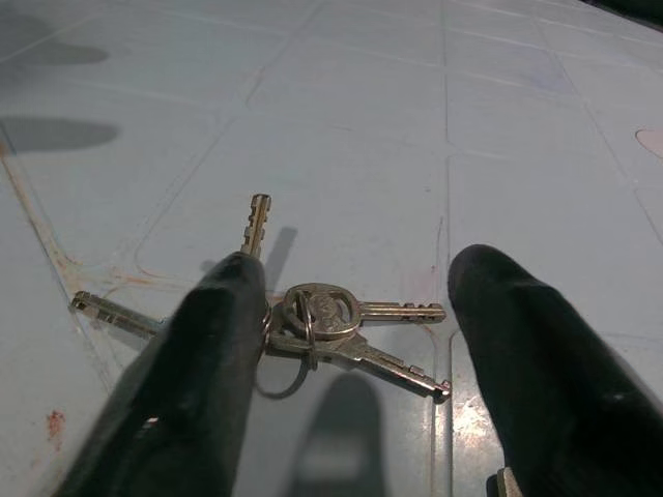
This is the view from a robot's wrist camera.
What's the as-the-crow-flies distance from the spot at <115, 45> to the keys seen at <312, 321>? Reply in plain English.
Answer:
roughly 19.0 cm
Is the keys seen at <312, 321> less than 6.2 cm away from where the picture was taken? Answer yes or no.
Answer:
no
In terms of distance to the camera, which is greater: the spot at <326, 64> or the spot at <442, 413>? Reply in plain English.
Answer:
The spot at <326, 64> is the farther one.
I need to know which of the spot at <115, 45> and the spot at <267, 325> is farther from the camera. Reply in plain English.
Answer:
I think the spot at <115, 45>.
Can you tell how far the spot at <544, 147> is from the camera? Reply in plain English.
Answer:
23.9 cm from the camera.
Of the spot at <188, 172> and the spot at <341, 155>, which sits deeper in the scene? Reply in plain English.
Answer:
I think the spot at <341, 155>.
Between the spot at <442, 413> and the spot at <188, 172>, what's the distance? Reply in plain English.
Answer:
It comes to 12.2 cm.
